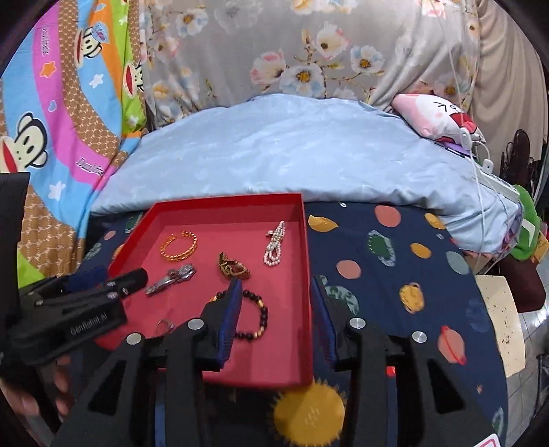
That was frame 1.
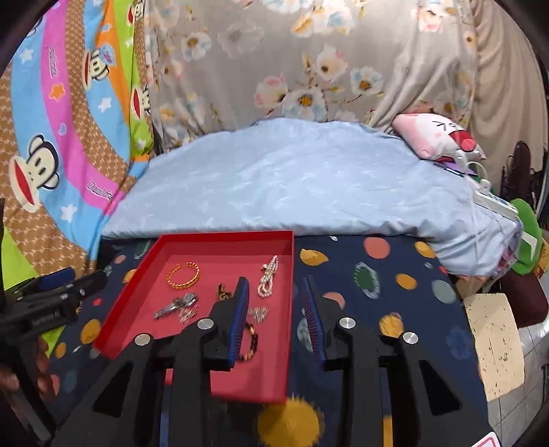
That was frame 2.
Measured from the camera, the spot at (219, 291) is 0.29 m away.
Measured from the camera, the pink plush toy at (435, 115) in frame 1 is 0.57 m away.
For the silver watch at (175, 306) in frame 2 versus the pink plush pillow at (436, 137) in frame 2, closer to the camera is the silver watch.
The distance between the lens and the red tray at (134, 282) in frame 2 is 0.27 m.
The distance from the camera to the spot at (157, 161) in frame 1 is 0.49 m.
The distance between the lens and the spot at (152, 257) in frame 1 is 0.28 m.
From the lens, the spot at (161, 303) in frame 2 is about 0.28 m away.
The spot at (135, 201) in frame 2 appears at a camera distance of 0.51 m.
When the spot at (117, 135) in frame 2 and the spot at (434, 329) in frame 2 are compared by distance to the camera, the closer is the spot at (434, 329) in frame 2.
